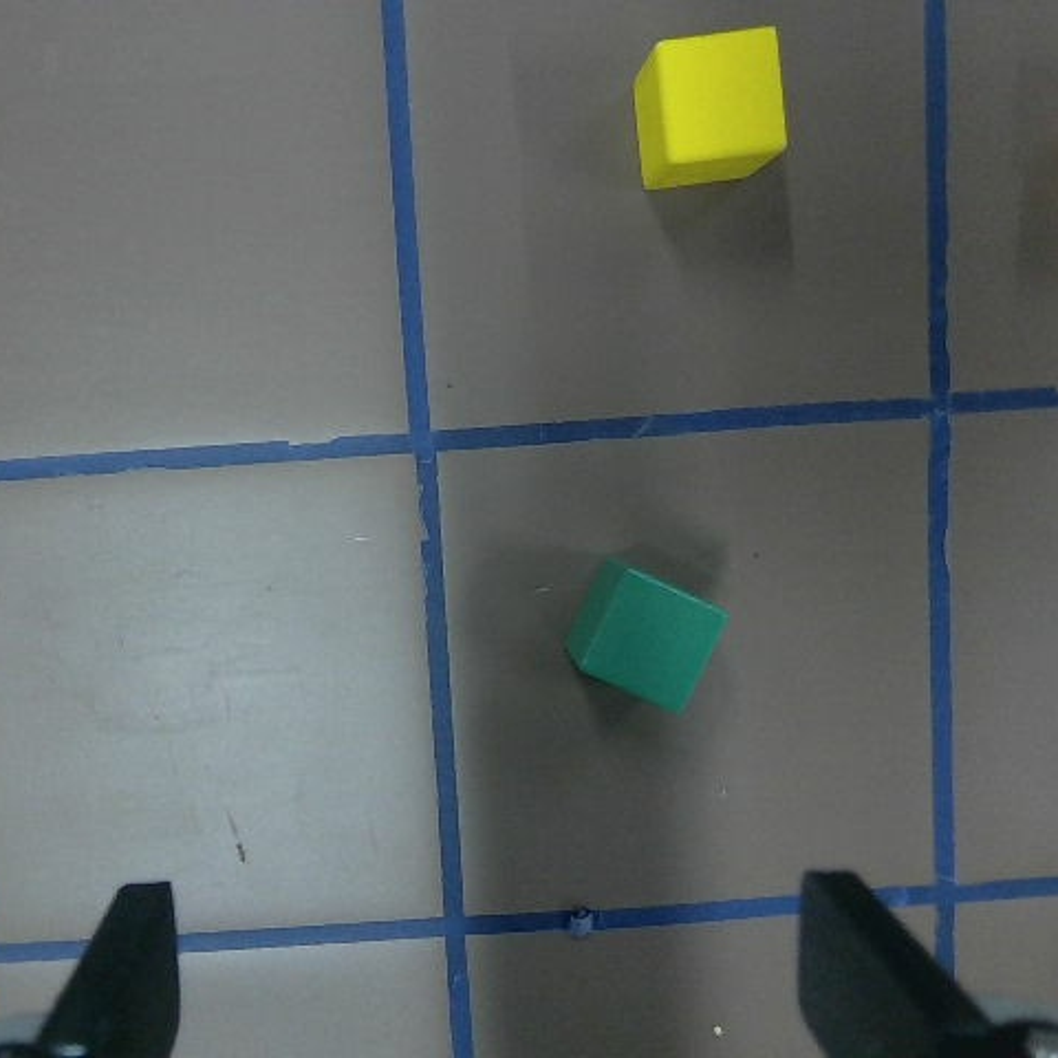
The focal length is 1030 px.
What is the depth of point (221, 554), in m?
0.48
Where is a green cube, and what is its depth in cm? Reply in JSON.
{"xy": [649, 635], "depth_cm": 43.9}
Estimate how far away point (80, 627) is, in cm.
48.8
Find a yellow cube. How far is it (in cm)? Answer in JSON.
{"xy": [708, 104], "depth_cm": 41.3}
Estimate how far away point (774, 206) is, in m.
0.46
